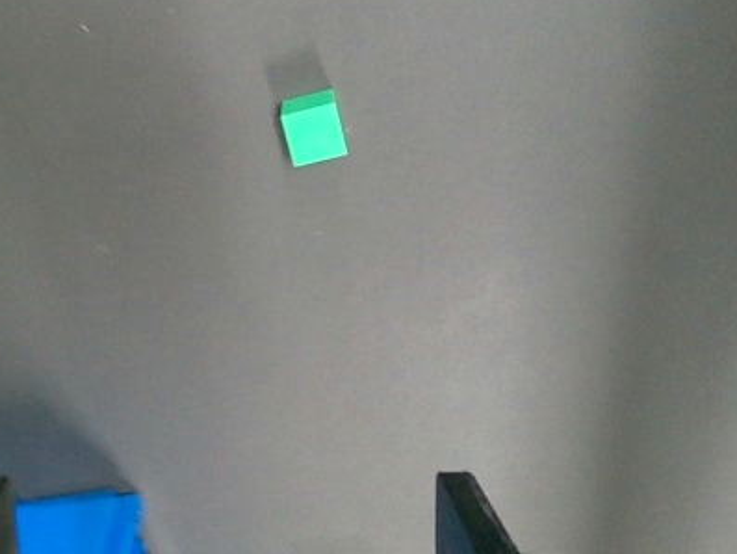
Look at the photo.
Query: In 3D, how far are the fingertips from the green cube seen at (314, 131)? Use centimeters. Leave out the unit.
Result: 33.2
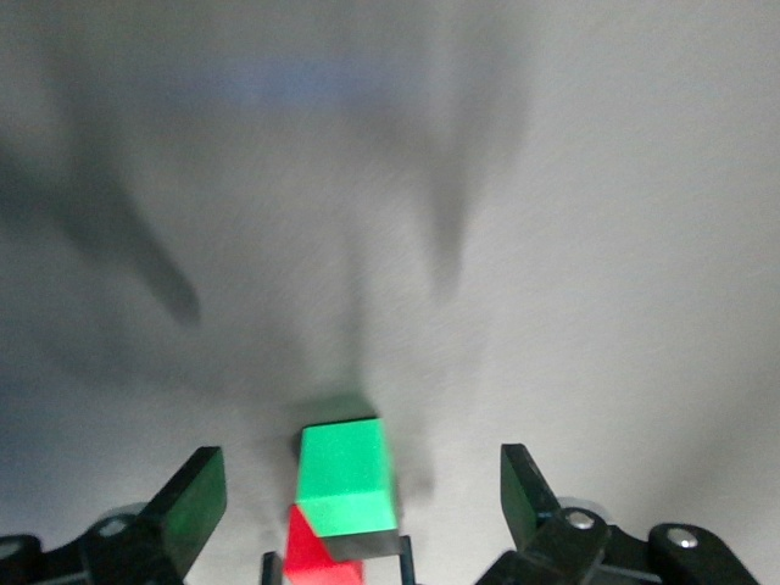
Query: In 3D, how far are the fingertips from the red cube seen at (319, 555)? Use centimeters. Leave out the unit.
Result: 9.0
